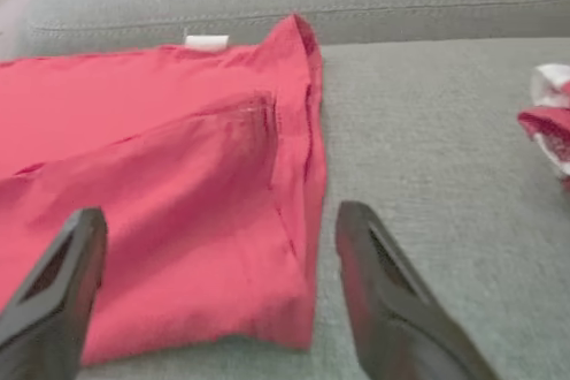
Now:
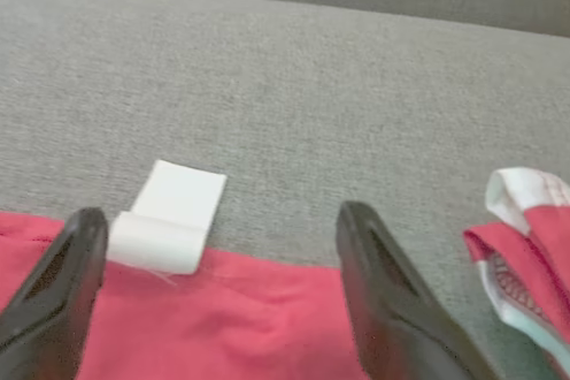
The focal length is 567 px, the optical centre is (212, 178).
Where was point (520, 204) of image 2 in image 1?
[557, 84]
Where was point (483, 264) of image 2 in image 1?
[539, 136]
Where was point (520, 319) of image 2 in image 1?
out of view
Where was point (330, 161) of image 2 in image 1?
[401, 118]
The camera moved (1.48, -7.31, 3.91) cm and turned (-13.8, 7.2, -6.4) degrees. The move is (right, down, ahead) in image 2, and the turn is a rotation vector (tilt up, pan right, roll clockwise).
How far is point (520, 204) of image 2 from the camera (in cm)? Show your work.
Same point in image 1: (557, 84)
Lens distortion: small
With the camera's turn undone = (557, 84) rotated by (13.8, -7.2, 6.4) degrees = (499, -17)
Parallax in y = -17 - 204 = -221 px
Pixels from centre = -17 - 178 = -195 px
Depth = (focal length · move down - pixels from centre · move ahead) / parallax = (567 · (-7.31) - (-195) · 3.91) / (-221) = (-4144.77 - (-762.45)) / (-221) = -3382.32 / (-221) = 15.3 cm
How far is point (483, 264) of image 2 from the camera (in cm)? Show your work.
Same point in image 1: (539, 136)
Lens distortion: small
With the camera's turn undone = (539, 136) rotated by (13.8, -7.2, 6.4) degrees = (470, 34)
Parallax in y = 34 - 264 = -230 px
Pixels from centre = 34 - 178 = -144 px
Depth = (focal length · move down - pixels from centre · move ahead) / parallax = (567 · (-7.31) - (-144) · 3.91) / (-230) = (-4144.77 - (-563.04)) / (-230) = -3581.73 / (-230) = 15.6 cm
